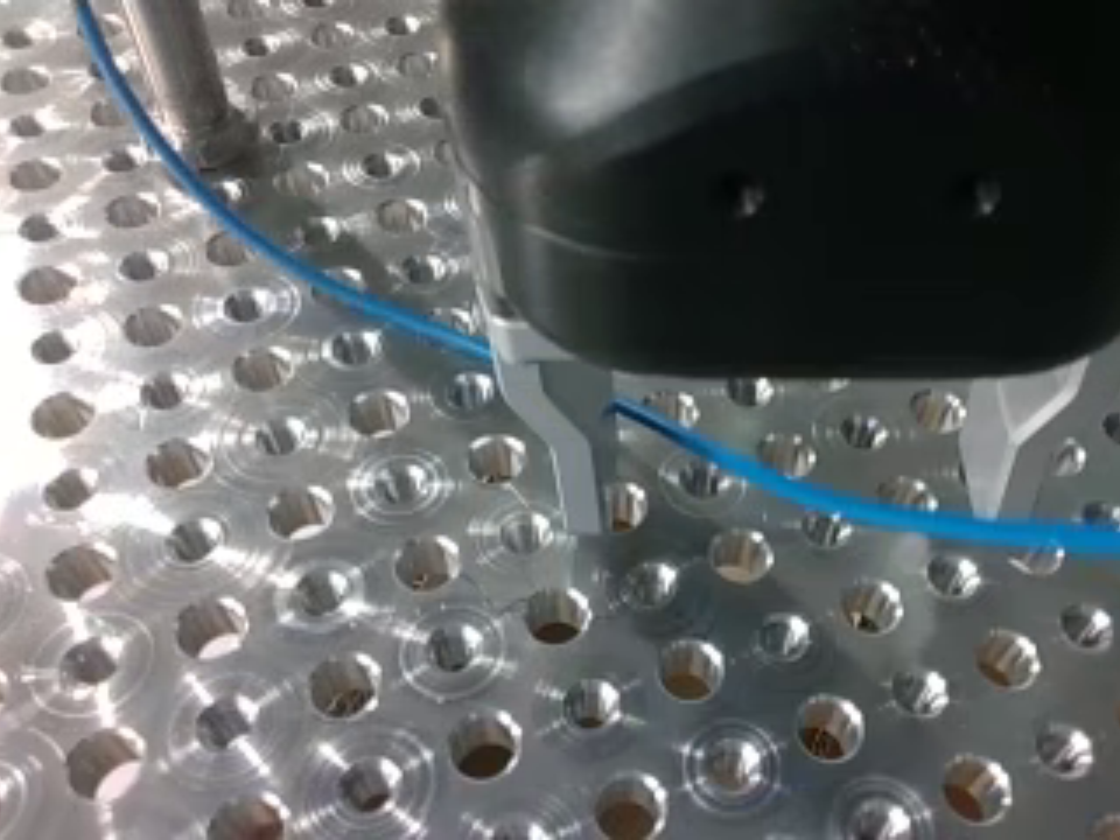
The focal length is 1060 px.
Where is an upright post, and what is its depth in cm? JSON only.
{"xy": [183, 68], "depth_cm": 17.7}
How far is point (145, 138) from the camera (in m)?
0.191
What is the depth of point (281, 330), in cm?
17.2
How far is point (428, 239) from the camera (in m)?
0.188
